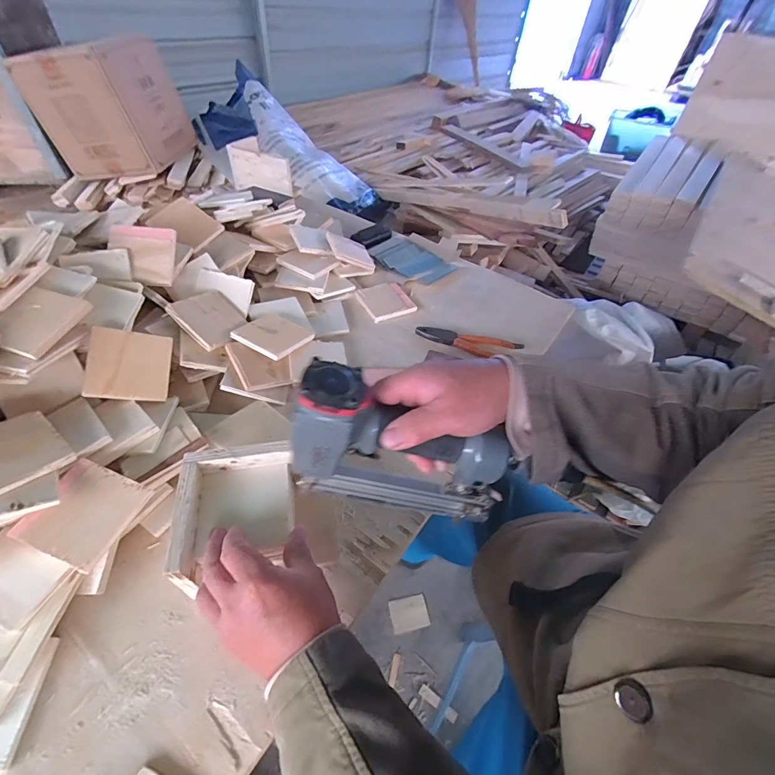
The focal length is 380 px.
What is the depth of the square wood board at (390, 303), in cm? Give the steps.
Edges: (355, 292), (417, 310)
True span parallel to the image plane ~ 13.0 cm
Span in pixels = sqrt((417 - 355)**2 + (310 - 292)**2) = 65 px
Depth = focal length * true span / span in pixels = 380 * 13.0 / 65 = 76.0 cm
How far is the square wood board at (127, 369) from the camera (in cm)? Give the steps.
Edges: (85, 365), (171, 365)
True span parallel to the image plane ~ 11.7 cm
Span in pixels = 171 - 85 = 86 px
Depth = focal length * true span / span in pixels = 380 * 11.7 / 86 = 51.7 cm
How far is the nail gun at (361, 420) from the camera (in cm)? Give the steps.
Edges: (292, 417), (507, 471)
True span parallel to the image plane ~ 21.1 cm
Span in pixels = sqrt((507 - 292)**2 + (471 - 417)**2) = 222 px
Depth = focal length * true span / span in pixels = 380 * 21.1 / 222 = 36.1 cm
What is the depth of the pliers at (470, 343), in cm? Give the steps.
Edges: (415, 330), (522, 349)
True span parallel to the image plane ~ 20.2 cm
Span in pixels = sqrt((522 - 415)**2 + (349 - 330)**2) = 109 px
Depth = focal length * true span / span in pixels = 380 * 20.2 / 109 = 70.4 cm
